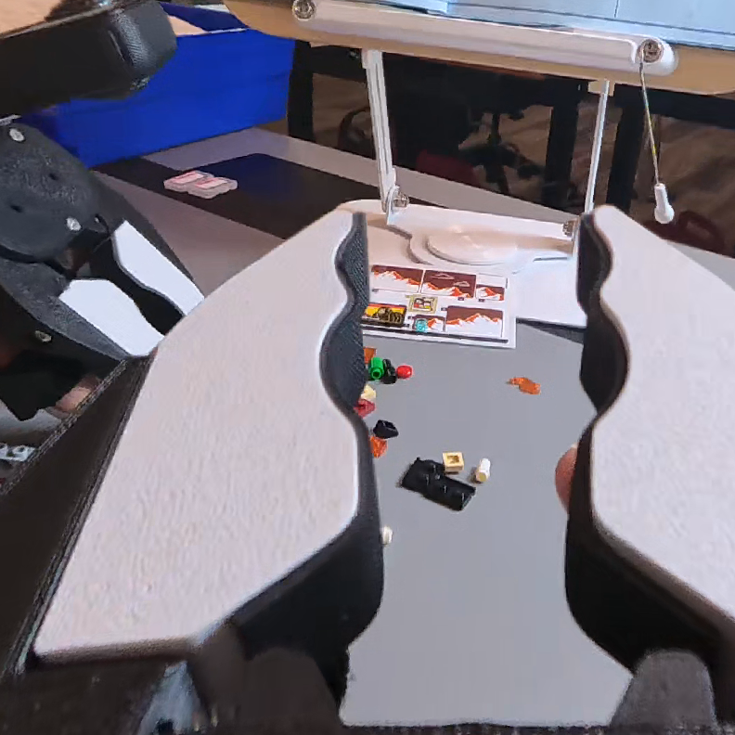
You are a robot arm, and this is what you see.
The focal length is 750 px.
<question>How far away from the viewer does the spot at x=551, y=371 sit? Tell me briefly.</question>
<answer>38.4 cm, roughly.</answer>
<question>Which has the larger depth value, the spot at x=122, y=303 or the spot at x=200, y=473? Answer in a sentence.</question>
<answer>The spot at x=122, y=303 is further.</answer>
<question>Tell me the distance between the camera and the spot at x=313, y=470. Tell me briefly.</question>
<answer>8.1 cm from the camera.</answer>
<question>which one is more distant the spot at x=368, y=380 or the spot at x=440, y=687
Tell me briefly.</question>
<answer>The spot at x=368, y=380, I'd say.</answer>
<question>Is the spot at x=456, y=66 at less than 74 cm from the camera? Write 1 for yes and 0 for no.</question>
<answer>0</answer>
